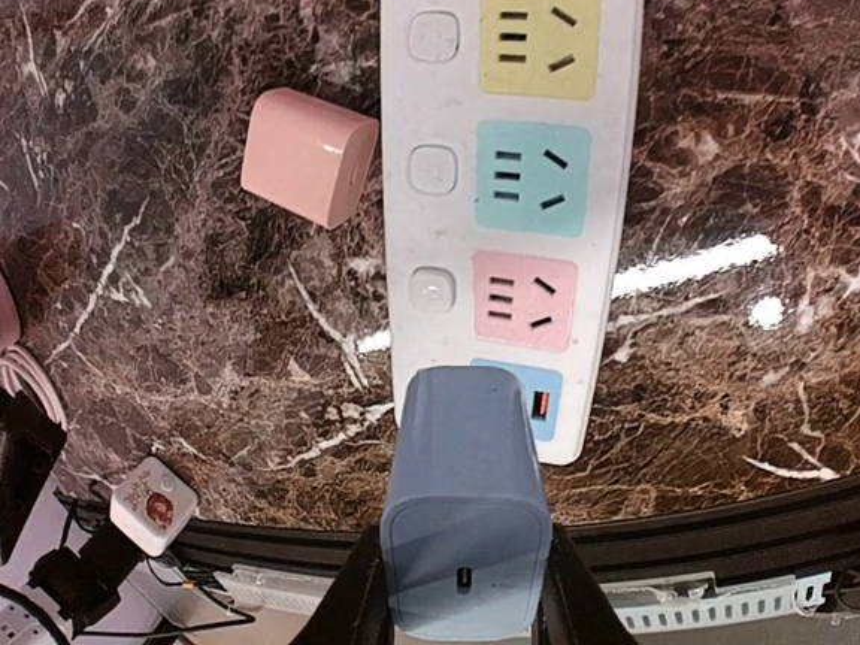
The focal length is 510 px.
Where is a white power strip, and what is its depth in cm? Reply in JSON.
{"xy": [512, 24], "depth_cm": 13.2}
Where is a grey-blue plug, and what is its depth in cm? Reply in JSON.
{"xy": [466, 524], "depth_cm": 7.3}
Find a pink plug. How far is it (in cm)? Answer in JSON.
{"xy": [309, 148], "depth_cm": 16.8}
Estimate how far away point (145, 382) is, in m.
0.311
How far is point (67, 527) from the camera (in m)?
0.546
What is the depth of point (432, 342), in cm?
18.6
